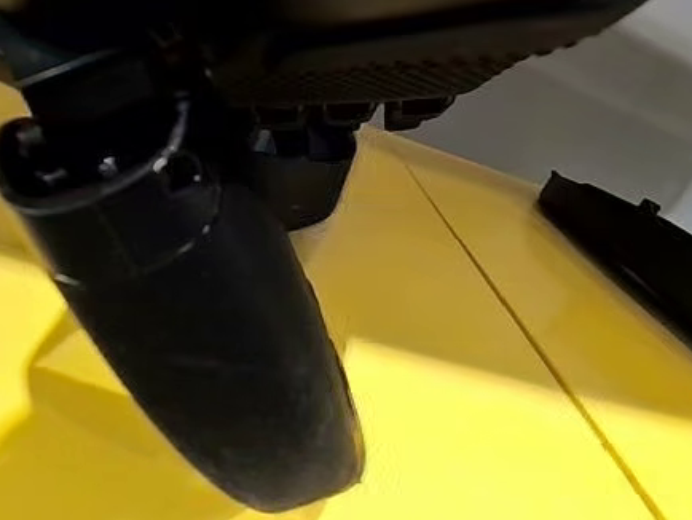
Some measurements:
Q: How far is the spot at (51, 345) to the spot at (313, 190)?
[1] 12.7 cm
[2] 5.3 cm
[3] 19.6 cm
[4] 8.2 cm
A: 4
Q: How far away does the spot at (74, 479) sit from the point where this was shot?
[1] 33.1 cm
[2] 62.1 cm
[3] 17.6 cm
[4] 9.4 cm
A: 4
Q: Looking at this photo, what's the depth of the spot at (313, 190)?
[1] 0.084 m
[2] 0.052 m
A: 1
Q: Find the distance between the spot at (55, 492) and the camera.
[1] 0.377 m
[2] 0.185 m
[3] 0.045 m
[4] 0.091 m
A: 4
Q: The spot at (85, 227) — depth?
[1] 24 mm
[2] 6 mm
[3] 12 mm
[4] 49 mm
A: 4
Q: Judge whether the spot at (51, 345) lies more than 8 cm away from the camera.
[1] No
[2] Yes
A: 2
